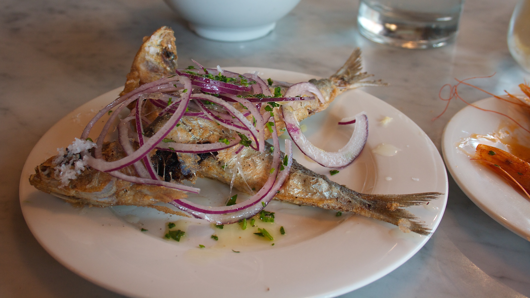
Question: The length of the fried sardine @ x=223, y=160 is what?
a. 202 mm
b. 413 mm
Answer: a.

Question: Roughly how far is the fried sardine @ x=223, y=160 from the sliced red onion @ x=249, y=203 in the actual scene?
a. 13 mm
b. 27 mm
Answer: b.

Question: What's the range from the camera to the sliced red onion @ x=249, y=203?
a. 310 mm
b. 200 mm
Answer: b.

